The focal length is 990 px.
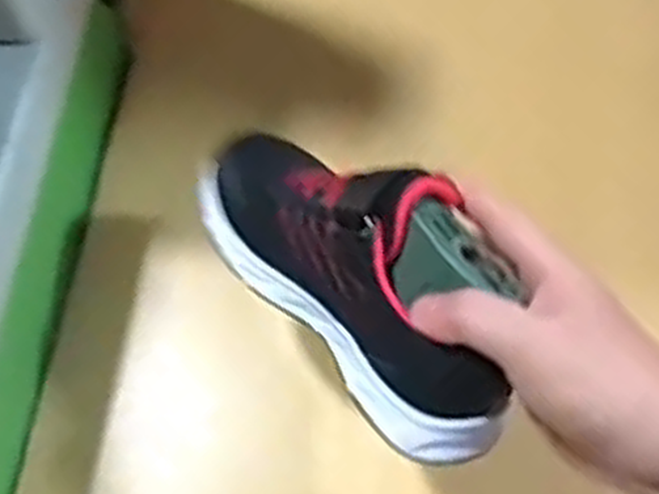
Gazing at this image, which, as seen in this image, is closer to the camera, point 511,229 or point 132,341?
point 511,229

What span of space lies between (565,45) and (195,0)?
0.266 metres

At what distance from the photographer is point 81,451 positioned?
0.584 metres

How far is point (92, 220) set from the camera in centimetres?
64.6

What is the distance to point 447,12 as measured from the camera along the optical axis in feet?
2.324

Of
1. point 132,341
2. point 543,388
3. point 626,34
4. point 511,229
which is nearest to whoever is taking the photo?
point 543,388

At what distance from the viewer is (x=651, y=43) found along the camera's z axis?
0.685m

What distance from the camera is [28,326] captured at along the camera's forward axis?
0.585m

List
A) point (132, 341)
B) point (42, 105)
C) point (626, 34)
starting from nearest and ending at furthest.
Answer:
point (42, 105)
point (132, 341)
point (626, 34)

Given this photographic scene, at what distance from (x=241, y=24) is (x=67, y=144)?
16.2 cm

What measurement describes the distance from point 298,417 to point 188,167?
0.599 ft

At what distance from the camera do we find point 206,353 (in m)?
0.599

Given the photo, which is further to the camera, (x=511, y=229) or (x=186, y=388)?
(x=186, y=388)

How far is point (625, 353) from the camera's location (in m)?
0.412

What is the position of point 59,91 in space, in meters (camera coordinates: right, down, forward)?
(-0.158, -0.091, 0.568)

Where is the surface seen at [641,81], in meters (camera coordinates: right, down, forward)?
(0.214, -0.113, 0.684)

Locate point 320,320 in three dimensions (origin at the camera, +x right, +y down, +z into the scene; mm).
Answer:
(-5, 37, 499)

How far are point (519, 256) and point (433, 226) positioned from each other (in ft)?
0.137

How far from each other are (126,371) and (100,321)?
38 millimetres

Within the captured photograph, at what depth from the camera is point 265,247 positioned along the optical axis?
1.694 feet

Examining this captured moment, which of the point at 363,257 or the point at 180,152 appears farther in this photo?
the point at 180,152

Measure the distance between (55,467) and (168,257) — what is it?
0.144m

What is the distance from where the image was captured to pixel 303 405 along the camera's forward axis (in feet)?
1.934
